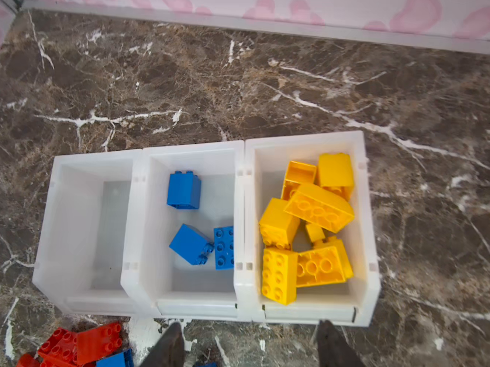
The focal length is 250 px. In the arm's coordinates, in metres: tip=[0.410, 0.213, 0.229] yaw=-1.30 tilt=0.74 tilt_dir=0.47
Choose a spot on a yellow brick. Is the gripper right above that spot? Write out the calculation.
Yellow brick: at (279, 290)
Spot straight below the gripper: (278, 291)
Error right in the picture ≈ 0.001 m
Error up in the picture ≈ 0.002 m
Picture right, in the arm's axes = (cos(yaw), sin(yaw)) = (cos(-1.30), sin(-1.30)) = (0.267, -0.964)
Picture up, in the arm's axes = (-sin(yaw), cos(yaw)) = (0.964, 0.267)
Move = error right × picture right + error up × picture up = 0.001 × (0.267, -0.964) + 0.002 × (0.964, 0.267) = (0.002, 0.000) m
Goal = tip + move = (0.410, 0.213) + (0.002, 0.000) = (0.412, 0.213) m
Length of the move = √(0.002² + 0.000²) = 0.002 m
Lined up (within 0.02 m)? 0.002 < 0.02, so yes
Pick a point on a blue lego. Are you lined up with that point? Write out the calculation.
Blue lego: at (185, 184)
Spot straight below the gripper: (278, 291)
Error right in the picture ≈ -0.114 m
Error up in the picture ≈ 0.116 m
Picture right, in the arm's axes = (cos(yaw), sin(yaw)) = (cos(-1.30), sin(-1.30)) = (0.267, -0.964)
Picture up, in the arm's axes = (-sin(yaw), cos(yaw)) = (0.964, 0.267)
Move = error right × picture right + error up × picture up = -0.114 × (0.267, -0.964) + 0.116 × (0.964, 0.267) = (0.081, 0.141) m
Goal = tip + move = (0.410, 0.213) + (0.081, 0.141) = (0.491, 0.354) m
Length of the move = √(0.081² + 0.141²) = 0.163 m
Lined up (within 0.02 m)? 0.163 ≥ 0.02, so no
